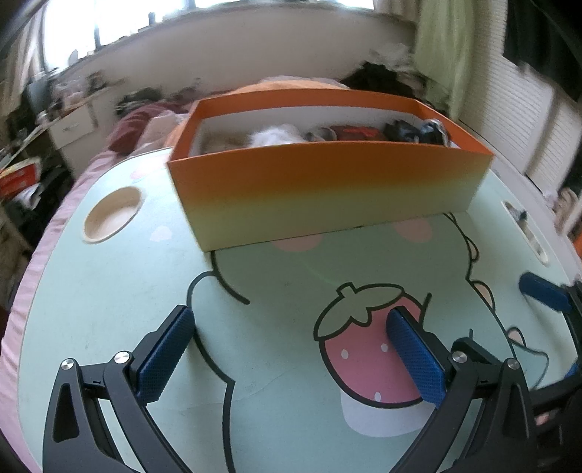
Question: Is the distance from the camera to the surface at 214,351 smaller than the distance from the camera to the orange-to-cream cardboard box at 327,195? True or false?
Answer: True.

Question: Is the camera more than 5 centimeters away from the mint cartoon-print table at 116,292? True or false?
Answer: True.

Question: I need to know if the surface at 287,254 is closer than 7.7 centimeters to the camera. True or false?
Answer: False.

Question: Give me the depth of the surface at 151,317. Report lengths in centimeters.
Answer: Estimated at 10.2 centimeters.

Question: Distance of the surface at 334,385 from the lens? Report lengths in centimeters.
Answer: Looks like 8.4 centimeters.

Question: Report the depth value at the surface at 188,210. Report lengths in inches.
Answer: I'd estimate 4.2 inches.

